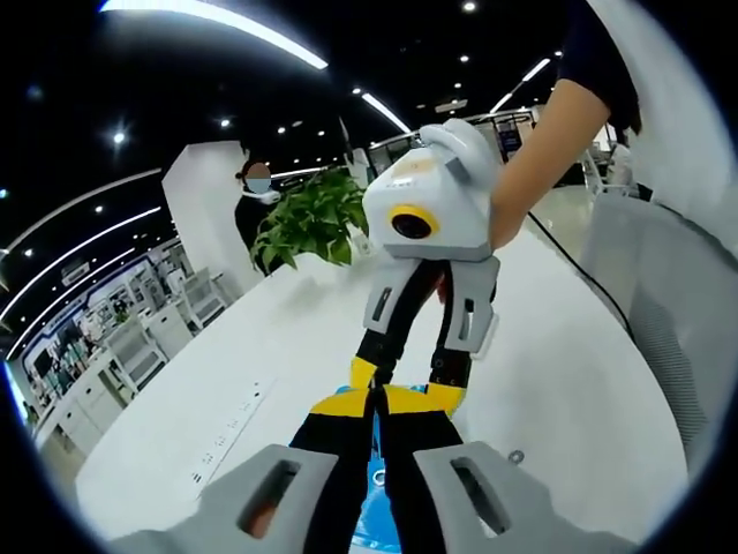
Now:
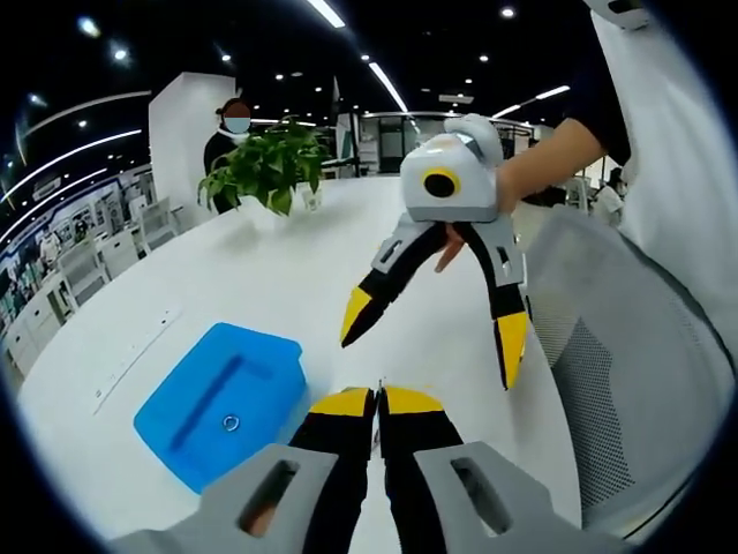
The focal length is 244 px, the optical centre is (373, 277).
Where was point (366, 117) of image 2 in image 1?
[373, 148]
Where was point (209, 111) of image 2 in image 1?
[226, 177]
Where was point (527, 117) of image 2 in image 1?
[522, 101]
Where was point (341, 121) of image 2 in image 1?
[357, 158]
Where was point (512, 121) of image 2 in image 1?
[510, 111]
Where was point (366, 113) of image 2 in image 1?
[372, 144]
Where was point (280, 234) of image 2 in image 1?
[345, 285]
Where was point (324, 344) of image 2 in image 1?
hidden
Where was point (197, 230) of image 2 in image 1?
[252, 294]
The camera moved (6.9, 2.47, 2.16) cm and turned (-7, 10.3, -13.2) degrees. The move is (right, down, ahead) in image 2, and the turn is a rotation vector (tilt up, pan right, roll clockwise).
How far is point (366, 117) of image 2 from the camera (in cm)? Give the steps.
Same point in image 1: (373, 148)
Lens distortion: too large to triangulate
Depth by eye ≈ 485.1 cm
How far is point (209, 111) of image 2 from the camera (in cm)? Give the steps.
Same point in image 1: (226, 177)
Lens distortion: too large to triangulate
Depth by eye ≈ 208.8 cm
